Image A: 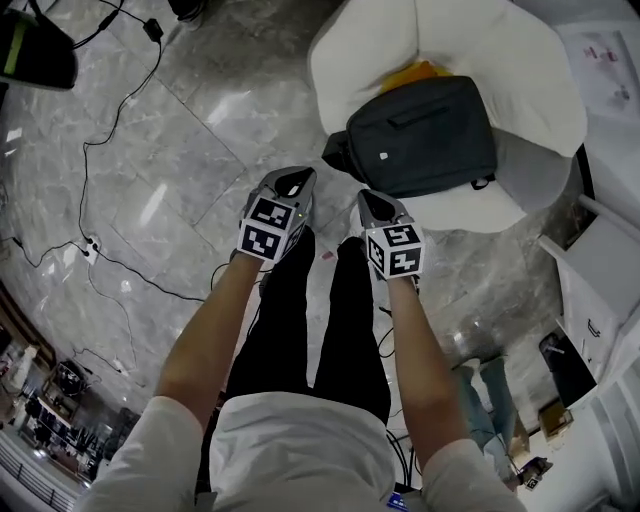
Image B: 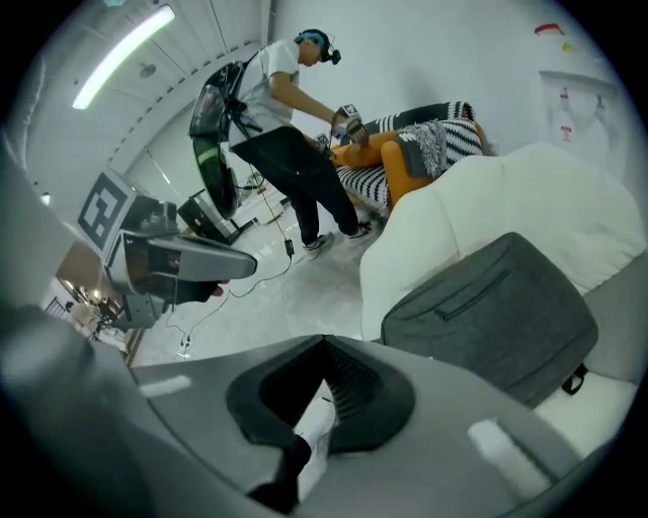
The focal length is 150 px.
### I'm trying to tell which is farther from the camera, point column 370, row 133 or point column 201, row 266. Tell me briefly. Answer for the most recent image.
Point column 370, row 133, by depth.

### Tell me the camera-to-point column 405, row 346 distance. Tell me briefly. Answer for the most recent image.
Estimated at 26.2 centimeters.

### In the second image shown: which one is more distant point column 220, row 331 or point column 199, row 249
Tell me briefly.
point column 220, row 331

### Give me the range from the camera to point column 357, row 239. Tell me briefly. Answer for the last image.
About 92.8 centimeters.

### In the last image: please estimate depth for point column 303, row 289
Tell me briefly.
Point column 303, row 289 sits about 89.3 centimeters away.

